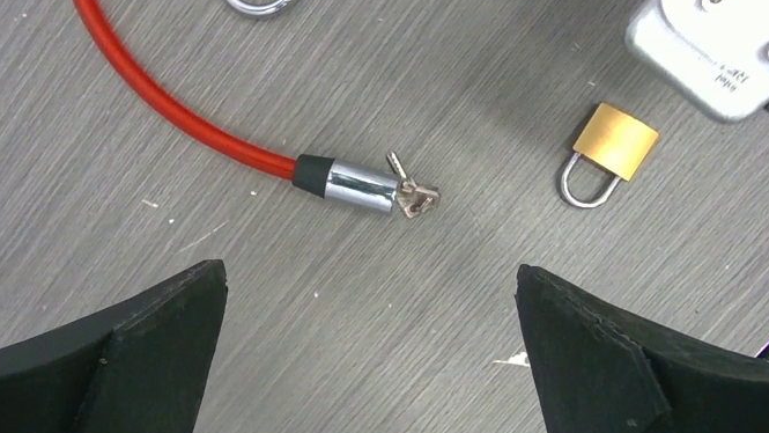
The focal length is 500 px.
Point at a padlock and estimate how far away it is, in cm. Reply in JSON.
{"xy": [614, 142], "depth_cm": 27.3}
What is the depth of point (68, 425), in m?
0.074
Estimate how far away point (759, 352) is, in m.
0.285
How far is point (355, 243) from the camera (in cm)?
30.2
